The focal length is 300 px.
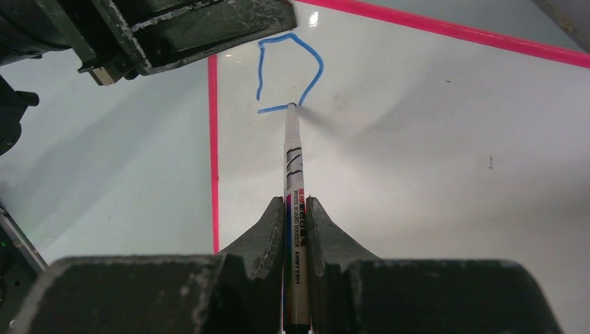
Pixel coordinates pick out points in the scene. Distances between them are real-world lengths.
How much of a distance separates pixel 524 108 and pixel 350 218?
13.6cm

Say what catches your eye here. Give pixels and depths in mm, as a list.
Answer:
- marker [293, 174]: 148 mm

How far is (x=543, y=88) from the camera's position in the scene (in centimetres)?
15.4

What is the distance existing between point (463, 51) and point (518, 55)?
0.026 m

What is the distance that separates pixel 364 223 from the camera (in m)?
0.242

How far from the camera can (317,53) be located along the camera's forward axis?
0.162 meters

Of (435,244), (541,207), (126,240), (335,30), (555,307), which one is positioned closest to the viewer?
(335,30)

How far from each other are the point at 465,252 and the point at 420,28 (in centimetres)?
18.7

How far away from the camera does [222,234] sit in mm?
288

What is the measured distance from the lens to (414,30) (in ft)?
0.480

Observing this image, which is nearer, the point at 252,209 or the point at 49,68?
the point at 252,209

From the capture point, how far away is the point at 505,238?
228 millimetres

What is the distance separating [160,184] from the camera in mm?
372

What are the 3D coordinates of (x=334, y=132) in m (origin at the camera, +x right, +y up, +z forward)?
(0.024, 0.023, 0.193)

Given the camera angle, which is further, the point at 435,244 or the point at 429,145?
the point at 435,244

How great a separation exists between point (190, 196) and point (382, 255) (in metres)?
0.237

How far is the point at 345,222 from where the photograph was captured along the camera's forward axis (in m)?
0.246

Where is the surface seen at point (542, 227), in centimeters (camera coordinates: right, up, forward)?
(17.8, -4.3, 21.5)
